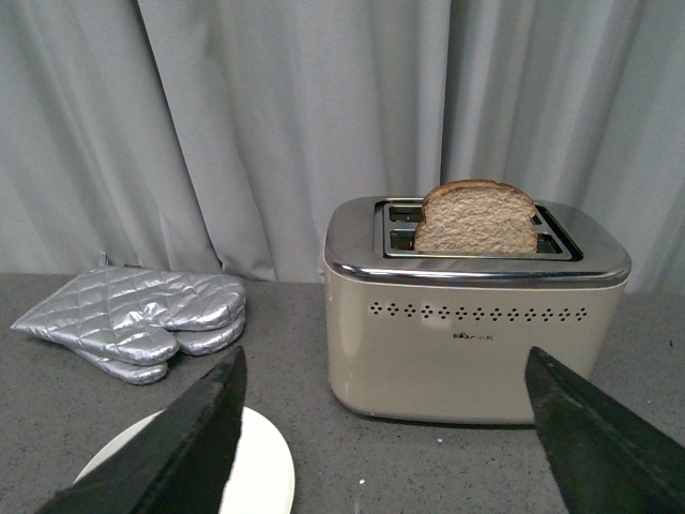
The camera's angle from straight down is 59°.
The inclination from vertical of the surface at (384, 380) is 0°.
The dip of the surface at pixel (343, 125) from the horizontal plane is 89°.
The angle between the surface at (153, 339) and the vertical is 85°.
